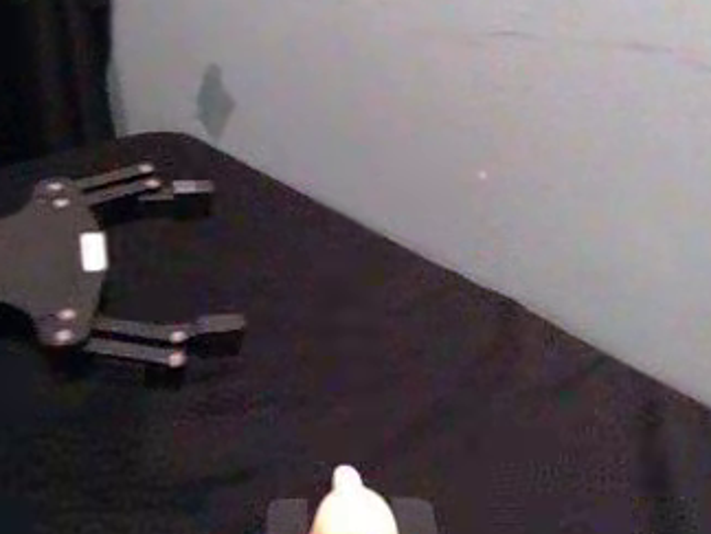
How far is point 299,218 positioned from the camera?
0.672 meters

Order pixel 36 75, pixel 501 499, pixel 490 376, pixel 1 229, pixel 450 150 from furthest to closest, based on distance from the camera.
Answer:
pixel 36 75 → pixel 450 150 → pixel 490 376 → pixel 501 499 → pixel 1 229

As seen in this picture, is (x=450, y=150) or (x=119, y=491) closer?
(x=119, y=491)

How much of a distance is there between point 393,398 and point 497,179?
0.163 meters

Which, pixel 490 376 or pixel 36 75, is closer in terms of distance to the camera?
pixel 490 376

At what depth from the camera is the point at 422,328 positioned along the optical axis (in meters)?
0.532

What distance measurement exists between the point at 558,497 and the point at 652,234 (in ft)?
0.511

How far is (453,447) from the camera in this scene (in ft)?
1.432

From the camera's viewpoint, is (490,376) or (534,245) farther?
(534,245)

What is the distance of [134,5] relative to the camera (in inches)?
33.72

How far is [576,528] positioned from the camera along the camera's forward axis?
388 millimetres

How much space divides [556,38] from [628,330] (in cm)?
17.1

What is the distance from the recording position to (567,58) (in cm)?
47.9

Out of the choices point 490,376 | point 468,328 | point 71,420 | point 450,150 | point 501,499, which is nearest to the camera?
point 501,499

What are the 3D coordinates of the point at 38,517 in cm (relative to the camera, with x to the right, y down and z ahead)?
(-14.5, 11.5, 39.0)

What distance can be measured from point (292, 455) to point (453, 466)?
7.9cm

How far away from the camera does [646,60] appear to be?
44.2 cm

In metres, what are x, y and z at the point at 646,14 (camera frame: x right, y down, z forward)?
(0.144, -0.125, 0.433)

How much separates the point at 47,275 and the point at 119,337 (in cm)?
3.9

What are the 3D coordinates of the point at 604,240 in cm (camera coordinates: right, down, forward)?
(14.1, -1.5, 49.7)

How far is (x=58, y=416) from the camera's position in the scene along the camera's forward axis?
0.457m

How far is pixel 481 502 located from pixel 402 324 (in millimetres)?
156

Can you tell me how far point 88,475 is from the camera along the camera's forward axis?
41.5 cm
